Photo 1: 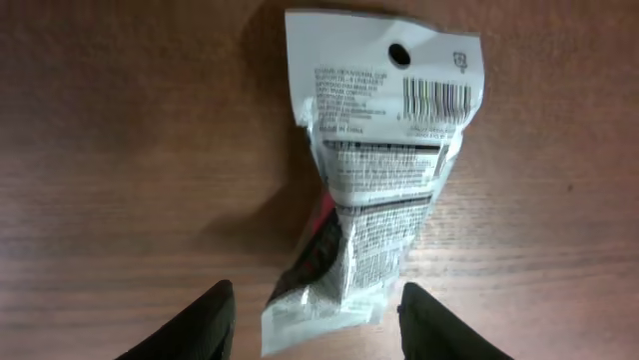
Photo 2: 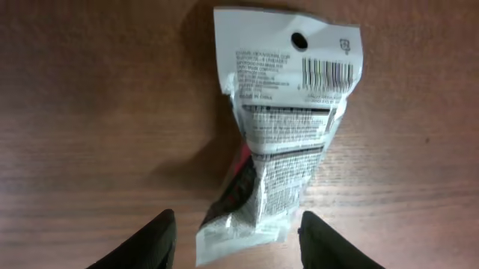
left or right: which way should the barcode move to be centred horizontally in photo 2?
Left
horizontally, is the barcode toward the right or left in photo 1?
Right
